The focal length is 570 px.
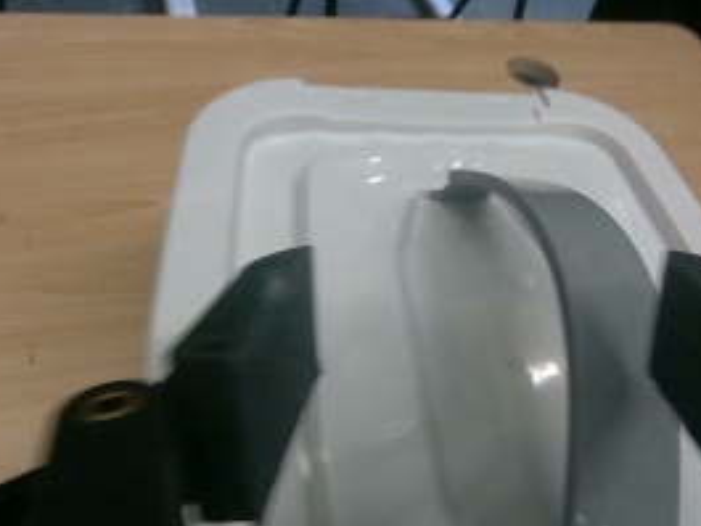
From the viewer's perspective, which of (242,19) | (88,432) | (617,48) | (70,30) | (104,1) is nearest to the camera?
(88,432)

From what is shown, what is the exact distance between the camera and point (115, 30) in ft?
1.432

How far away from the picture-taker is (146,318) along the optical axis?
0.295 m

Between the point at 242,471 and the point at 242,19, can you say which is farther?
the point at 242,19

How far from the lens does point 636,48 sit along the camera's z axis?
0.544 m

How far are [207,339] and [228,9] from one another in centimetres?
166.4

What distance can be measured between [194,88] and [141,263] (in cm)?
15.0

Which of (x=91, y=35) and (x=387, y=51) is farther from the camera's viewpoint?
(x=387, y=51)

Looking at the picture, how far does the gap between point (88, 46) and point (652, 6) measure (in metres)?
1.205

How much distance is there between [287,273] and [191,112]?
1.086 ft

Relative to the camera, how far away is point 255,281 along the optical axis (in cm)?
8.9

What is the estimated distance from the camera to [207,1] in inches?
61.98

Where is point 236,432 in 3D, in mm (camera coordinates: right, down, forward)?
(-13, 20, 71)

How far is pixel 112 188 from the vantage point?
344 mm

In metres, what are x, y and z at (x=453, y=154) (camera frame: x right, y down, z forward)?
(0.044, -0.046, 0.240)

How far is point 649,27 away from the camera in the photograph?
57.7 centimetres

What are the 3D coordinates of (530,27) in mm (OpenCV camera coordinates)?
(174, -228, 536)

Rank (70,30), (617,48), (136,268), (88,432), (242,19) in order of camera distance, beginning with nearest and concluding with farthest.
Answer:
(88,432) → (136,268) → (70,30) → (242,19) → (617,48)

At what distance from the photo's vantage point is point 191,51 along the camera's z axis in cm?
43.3

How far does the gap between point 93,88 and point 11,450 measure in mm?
238

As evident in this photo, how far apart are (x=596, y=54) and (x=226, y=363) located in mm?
560

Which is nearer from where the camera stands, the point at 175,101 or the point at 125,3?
the point at 175,101

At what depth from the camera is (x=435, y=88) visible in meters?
0.449
